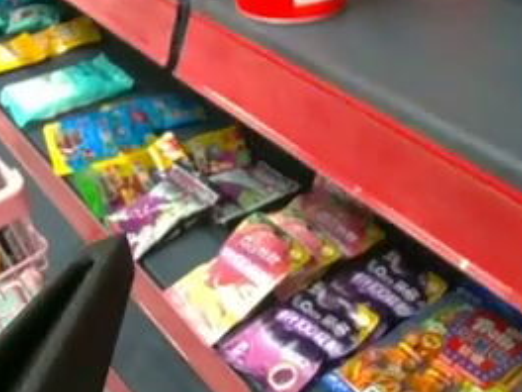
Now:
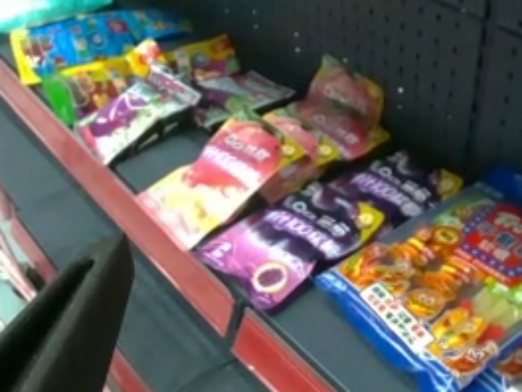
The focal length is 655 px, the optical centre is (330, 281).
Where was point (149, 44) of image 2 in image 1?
[168, 137]
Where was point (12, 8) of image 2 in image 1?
[43, 96]
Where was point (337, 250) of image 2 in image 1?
[339, 349]
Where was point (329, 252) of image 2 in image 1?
[332, 351]
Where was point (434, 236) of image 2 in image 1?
[421, 341]
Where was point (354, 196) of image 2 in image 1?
[354, 297]
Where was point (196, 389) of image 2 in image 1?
out of view
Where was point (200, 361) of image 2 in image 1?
out of view
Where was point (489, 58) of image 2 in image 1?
hidden
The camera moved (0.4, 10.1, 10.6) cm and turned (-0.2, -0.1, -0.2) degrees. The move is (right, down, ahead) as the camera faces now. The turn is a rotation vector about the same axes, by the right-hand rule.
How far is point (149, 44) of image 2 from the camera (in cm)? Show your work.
Match in image 1: (168, 137)
Lens distortion: small
With the camera's turn undone = (168, 137) rotated by (0.2, 0.1, 0.2) degrees = (170, 134)
Shift in y = 134 - 44 = 90 px
Pixels from centre = 134 - 281 = -147 px
Depth = (focal length * move down - pixels from centre * move ahead) / shift = (655 * 10.1 - (-147) * 10.6) / 90 = (6615.5 - (-1558.2)) / 90 = 8173.7 / 90 = 90.8 cm
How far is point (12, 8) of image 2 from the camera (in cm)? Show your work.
Match in image 1: (43, 96)
Lens distortion: small
With the camera's turn undone = (43, 96) rotated by (0.2, 0.1, 0.2) degrees = (45, 93)
Shift in y = 93 - 8 = 85 px
Pixels from centre = 93 - 281 = -188 px
Depth = (focal length * move down - pixels from centre * move ahead) / shift = (655 * 10.1 - (-188) * 10.6) / 85 = (6615.5 - (-1992.8)) / 85 = 8608.3 / 85 = 101.3 cm
